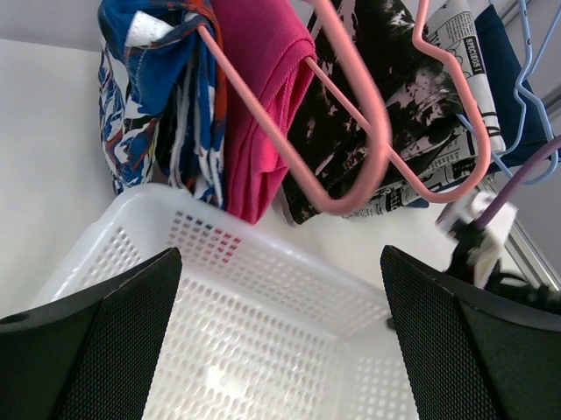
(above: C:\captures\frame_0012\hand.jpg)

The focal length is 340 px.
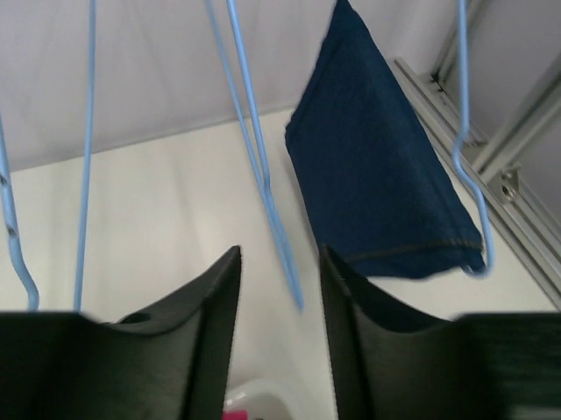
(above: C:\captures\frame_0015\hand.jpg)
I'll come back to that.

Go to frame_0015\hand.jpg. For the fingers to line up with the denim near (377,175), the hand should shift 3.0 in right.
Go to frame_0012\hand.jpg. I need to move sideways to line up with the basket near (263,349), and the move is 0.9 in left.
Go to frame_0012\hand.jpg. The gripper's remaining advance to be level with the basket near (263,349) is 2.1 in.
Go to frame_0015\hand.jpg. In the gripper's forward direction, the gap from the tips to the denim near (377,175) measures 4.4 in.
